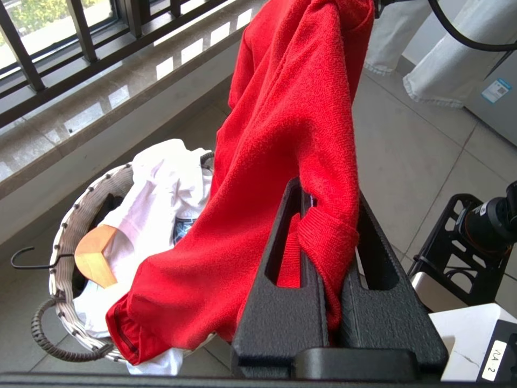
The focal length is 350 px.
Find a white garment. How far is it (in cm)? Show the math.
Position in the image: (156, 214)
Edges: (91, 335), (186, 149)
Size in the image = √((186 − 91)² + (335 − 149)²) = 209 px
True size ≈ 37.5 cm
Distance = focal length × true size / size in the image = 350 × 37.5 / 209 = 62.8 cm
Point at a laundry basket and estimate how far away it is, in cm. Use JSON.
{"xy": [113, 184], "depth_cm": 70.1}
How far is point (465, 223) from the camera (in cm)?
67.1
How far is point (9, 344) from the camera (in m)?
0.812
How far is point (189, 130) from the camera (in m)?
1.164
